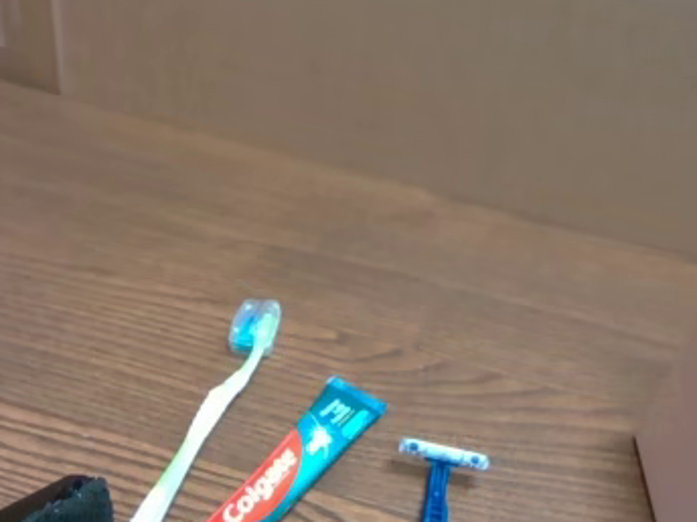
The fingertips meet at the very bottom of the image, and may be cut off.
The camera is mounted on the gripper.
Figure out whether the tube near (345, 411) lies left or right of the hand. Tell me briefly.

Confirmed: left.

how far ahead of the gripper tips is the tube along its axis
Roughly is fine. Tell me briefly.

About 203 millimetres along the axis.

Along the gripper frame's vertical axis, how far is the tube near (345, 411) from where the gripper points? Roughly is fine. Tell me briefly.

Move the gripper 135 millimetres down.

